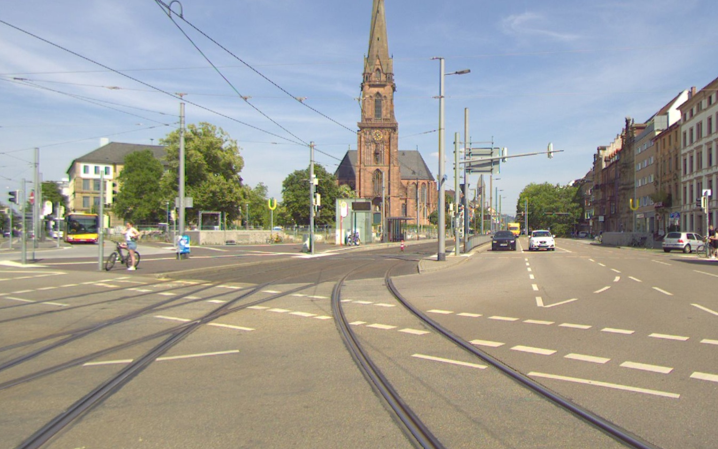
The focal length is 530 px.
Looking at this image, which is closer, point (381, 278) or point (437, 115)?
point (381, 278)

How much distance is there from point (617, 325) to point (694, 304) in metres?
2.75

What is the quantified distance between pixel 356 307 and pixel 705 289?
815 centimetres

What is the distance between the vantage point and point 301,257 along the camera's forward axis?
2627 cm

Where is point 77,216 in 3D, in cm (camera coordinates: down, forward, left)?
(-79, 5548, 2727)

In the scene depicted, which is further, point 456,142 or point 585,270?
point 456,142

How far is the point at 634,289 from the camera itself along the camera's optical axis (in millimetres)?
11433

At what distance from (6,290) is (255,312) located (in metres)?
7.61

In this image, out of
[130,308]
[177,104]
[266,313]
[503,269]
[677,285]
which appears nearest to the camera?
[266,313]

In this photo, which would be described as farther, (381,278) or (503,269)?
(503,269)

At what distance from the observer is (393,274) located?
17049 millimetres

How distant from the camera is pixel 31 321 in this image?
9.02 metres

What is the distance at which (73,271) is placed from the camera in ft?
59.8

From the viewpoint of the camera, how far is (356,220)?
164 feet

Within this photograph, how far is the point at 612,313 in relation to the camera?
835 centimetres

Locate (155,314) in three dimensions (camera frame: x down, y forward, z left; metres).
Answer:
(1.46, 9.47, 3.42)

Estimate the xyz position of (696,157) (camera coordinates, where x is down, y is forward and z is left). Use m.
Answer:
(-7.55, 57.33, -39.35)

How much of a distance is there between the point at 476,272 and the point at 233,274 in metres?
7.76

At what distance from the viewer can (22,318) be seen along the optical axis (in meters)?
9.27

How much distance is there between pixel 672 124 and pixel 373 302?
233ft

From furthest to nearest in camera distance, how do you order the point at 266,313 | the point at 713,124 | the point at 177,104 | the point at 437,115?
1. the point at 713,124
2. the point at 177,104
3. the point at 437,115
4. the point at 266,313

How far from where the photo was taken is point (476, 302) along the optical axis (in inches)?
399

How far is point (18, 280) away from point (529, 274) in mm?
14428
